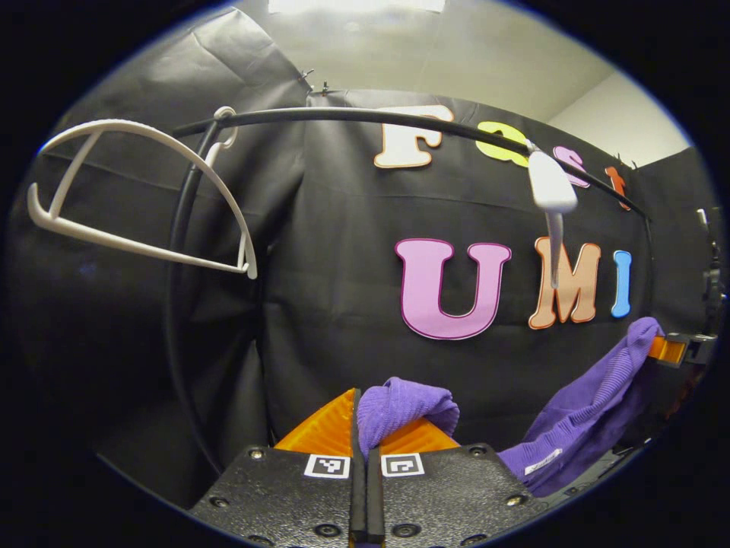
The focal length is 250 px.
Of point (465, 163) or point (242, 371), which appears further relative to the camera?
point (465, 163)

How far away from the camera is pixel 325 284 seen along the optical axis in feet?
1.956

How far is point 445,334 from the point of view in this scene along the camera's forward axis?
23.23 inches

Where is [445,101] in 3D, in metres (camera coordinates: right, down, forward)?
(0.328, -0.795, 0.706)

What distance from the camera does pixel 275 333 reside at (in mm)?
568

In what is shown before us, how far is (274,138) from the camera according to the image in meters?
0.525

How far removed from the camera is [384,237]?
24.88 inches

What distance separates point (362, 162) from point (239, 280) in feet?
1.693

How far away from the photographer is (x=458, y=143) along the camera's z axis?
2.115 feet

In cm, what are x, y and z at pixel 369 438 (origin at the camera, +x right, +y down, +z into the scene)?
(0.2, 7.9, 8.1)

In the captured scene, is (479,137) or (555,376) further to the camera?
(555,376)

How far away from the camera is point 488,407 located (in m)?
0.551

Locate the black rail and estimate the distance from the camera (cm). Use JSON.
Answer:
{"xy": [350, 116], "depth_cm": 19.4}

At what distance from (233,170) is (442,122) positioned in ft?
1.344

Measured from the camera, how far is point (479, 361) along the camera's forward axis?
0.569 meters

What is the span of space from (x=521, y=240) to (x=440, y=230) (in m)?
0.244

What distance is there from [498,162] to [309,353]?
0.857m

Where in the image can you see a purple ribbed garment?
[585, 412]

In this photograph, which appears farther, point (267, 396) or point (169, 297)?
point (267, 396)
